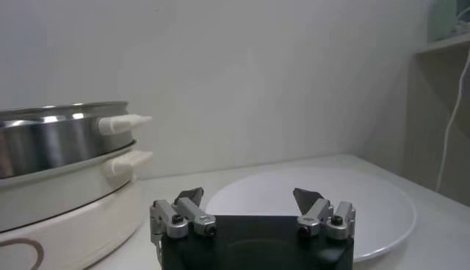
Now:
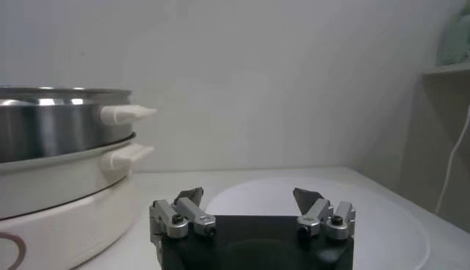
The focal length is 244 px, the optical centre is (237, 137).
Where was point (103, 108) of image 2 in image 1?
[100, 120]
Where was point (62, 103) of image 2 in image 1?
[65, 118]
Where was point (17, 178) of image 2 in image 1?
[31, 189]
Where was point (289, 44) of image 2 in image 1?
[277, 40]
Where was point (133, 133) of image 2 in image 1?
[133, 140]
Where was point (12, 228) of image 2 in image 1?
[29, 234]
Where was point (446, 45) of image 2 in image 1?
[435, 23]
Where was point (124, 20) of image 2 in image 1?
[118, 35]
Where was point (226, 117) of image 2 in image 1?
[224, 117]
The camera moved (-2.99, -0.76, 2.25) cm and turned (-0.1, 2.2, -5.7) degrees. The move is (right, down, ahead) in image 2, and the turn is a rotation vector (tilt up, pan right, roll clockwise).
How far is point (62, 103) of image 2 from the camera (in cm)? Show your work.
Match in image 1: (65, 118)
Lens distortion: small
With the camera's turn undone = (65, 118) rotated by (0.1, -2.2, 5.7) degrees = (53, 99)
Disparity in x = 53 - 62 = -9 px, too small to triangulate
Depth ≈ 27.5 cm
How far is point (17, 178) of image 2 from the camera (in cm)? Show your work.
Match in image 1: (31, 189)
Lens distortion: small
With the camera's turn undone = (31, 189) rotated by (0.1, -2.2, 5.7) degrees = (10, 168)
Disparity in y = 168 - 178 = -10 px
Pixels from centre = 168 - 137 = 31 px
Depth = (focal length * move down - pixels from centre * move ahead) / disparity = (244 * (-0.76) - 31 * 2.25) / (-10) = (-185.44 - 69.75) / (-10) = -255.19 / (-10) = 25.5 cm
